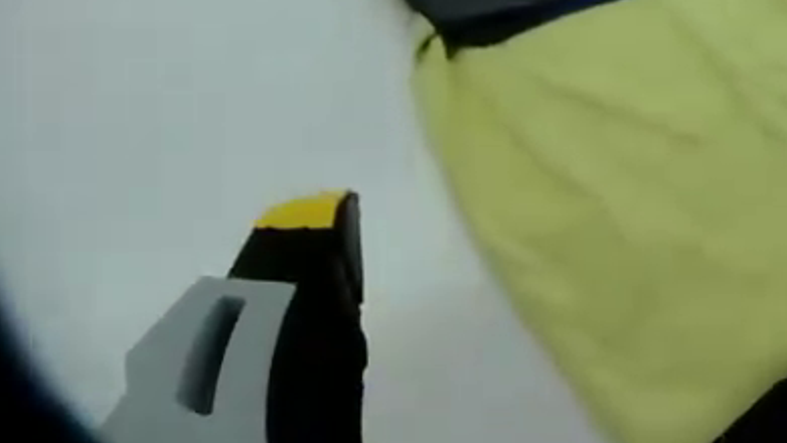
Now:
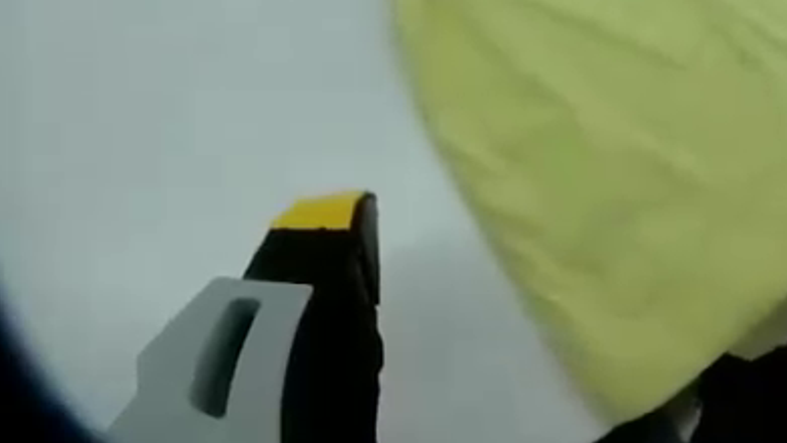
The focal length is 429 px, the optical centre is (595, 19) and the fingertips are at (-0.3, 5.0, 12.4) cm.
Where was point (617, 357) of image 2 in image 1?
[651, 422]
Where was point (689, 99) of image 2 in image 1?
[712, 178]
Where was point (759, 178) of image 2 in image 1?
[780, 250]
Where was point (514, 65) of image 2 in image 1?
[544, 159]
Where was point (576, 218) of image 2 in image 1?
[610, 306]
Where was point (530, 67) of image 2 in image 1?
[560, 160]
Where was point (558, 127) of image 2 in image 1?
[591, 221]
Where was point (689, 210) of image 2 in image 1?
[713, 289]
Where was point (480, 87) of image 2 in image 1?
[512, 182]
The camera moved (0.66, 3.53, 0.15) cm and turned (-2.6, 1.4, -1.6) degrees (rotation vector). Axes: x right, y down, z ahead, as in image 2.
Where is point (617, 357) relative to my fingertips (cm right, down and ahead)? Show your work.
Match in image 1: (651, 422)
Lens distortion: too large to triangulate
Estimated depth ~ 11.6 cm
Right of the camera ~ 0.8 cm
Down from the camera ~ 11.9 cm
From the fingertips = (right, down, depth) - fingertips = (0.8, 11.9, 11.6) - (-0.3, 5.0, 12.4) = (1.1, 6.9, -0.8) cm
Would closing now pinch that exact spot? no
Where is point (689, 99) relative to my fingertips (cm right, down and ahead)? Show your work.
Match in image 1: (712, 178)
Lens distortion: too large to triangulate
Estimated depth ~ 21.3 cm
Right of the camera ~ 4.8 cm
Down from the camera ~ 4.1 cm
From the fingertips = (right, down, depth) - fingertips = (4.8, 4.1, 21.3) - (-0.3, 5.0, 12.4) = (5.1, -0.9, 8.9) cm
Would closing now pinch that exact spot? no
